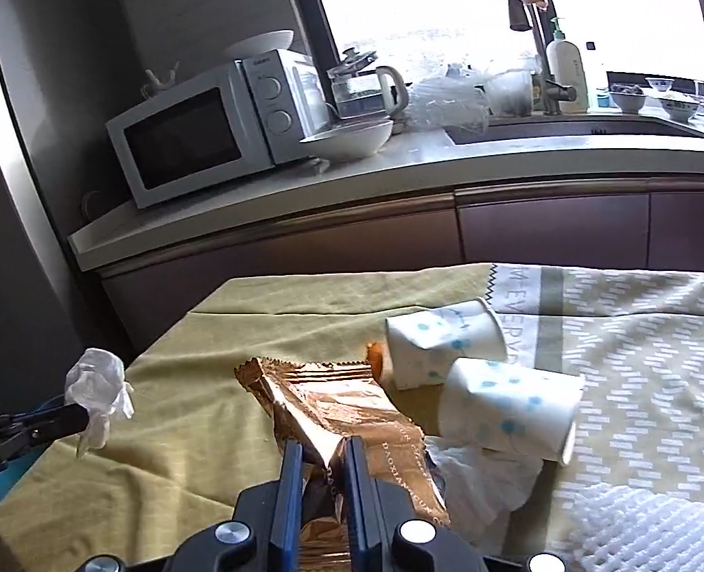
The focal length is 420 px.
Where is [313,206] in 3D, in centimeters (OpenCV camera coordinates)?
(-5.9, -12.9, 66.8)

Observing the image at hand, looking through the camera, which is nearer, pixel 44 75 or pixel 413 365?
pixel 413 365

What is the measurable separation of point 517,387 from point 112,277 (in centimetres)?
83.3

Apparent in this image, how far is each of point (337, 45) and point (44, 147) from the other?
87.4 centimetres

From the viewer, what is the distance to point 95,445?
0.735 ft

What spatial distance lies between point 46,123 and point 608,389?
1070 mm

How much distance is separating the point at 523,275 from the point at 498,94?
0.791 meters

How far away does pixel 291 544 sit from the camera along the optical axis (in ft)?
0.228

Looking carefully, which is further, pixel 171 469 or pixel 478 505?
pixel 171 469

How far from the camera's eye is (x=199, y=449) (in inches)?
11.51

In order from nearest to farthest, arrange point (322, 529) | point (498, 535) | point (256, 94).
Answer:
point (322, 529)
point (498, 535)
point (256, 94)

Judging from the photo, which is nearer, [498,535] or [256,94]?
[498,535]

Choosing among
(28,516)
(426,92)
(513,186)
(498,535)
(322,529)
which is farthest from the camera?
(426,92)

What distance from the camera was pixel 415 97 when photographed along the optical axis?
1.016 meters

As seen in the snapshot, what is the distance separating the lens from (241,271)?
0.740 meters

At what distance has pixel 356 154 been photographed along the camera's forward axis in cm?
77.5

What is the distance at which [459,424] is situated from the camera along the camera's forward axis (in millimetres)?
215

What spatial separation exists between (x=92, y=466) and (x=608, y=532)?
0.385 meters

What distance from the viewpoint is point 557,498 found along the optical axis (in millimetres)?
194

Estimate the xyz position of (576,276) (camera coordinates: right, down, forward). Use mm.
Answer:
(218, -16, 370)

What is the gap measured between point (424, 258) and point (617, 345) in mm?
414

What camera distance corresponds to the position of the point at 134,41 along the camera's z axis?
3.428 feet

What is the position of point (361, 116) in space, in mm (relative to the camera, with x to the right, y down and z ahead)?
(32, -456, 1065)
